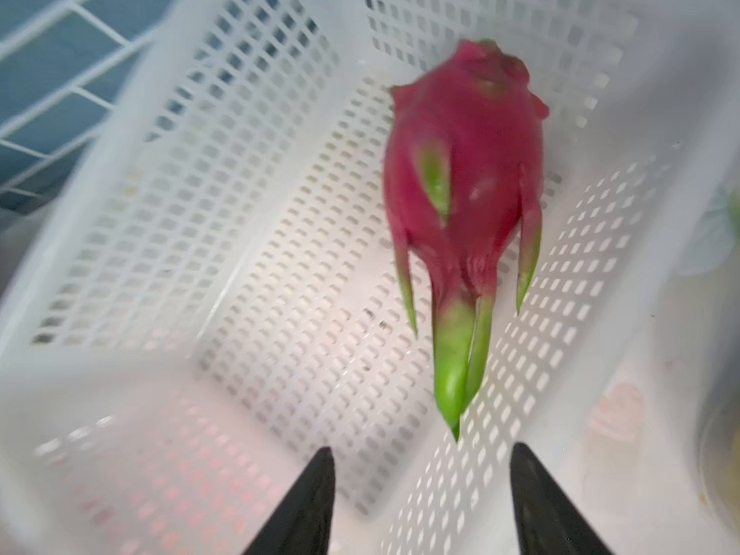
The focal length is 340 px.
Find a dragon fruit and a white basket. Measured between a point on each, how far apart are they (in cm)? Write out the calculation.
Dragon fruit: at (463, 150), depth ~ 15.2 cm
White basket: at (200, 343), depth ~ 27.4 cm
Offset across the image ~ 22.4 cm
Depth offset = 27.4 - 15.2 = 12.2 cm
Distance = sqrt(offset across the image**2 + depth offset**2) = sqrt(22.4**2 + 12.2**2) = 25.5 cm
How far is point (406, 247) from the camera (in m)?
0.168
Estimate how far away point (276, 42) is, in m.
0.219
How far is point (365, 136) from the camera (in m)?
0.267
